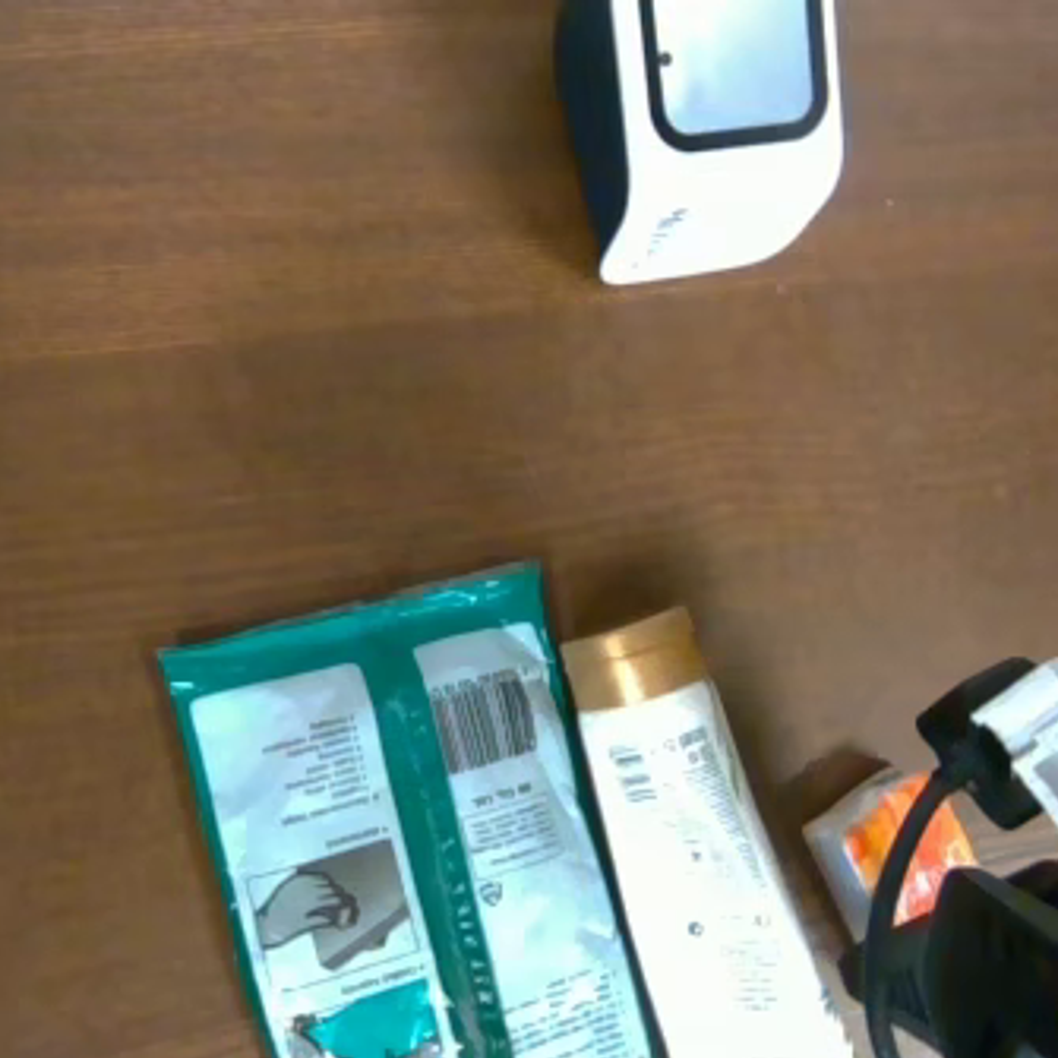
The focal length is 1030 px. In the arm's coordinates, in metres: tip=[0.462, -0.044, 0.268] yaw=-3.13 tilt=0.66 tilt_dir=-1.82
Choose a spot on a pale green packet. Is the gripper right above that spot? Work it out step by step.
Pale green packet: pixel (371, 715)
Where the gripper would land: (270, 805)
Error right in the image ~ 0.034 m
Error up in the image ~ 0.031 m
Image right, in the arm's axes = (cos(yaw), sin(yaw)) = (cos(-3.13), sin(-3.13)) = (-1.000, -0.012)
Image up, in the arm's axes = (-sin(yaw), cos(yaw)) = (0.012, -1.000)
Move = error right * image right + error up * image up = 0.034 * (-1.000, -0.012) + 0.031 * (0.012, -1.000) = (-0.034, -0.031) m
Goal = tip + move = (0.462, -0.044) + (-0.034, -0.031) = (0.428, -0.075) m
Length of the move = sqrt((-0.034)**2 + (-0.031)**2) = 0.046 m
Lined up (within 0.02 m)? 0.046 >= 0.02, so no
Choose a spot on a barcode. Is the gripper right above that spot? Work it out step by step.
Barcode: pixel (481, 709)
Where the gripper would land: (270, 805)
Error right in the image ~ 0.074 m
Error up in the image ~ 0.034 m
Image right, in the arm's axes = (cos(yaw), sin(yaw)) = (cos(-3.13), sin(-3.13)) = (-1.000, -0.012)
Image up, in the arm's axes = (-sin(yaw), cos(yaw)) = (0.012, -1.000)
Move = error right * image right + error up * image up = 0.074 * (-1.000, -0.012) + 0.034 * (0.012, -1.000) = (-0.074, -0.035) m
Goal = tip + move = (0.462, -0.044) + (-0.074, -0.035) = (0.388, -0.079) m
Length of the move = sqrt((-0.074)**2 + (-0.035)**2) = 0.082 m
Lined up (within 0.02 m)? 0.082 >= 0.02, so no
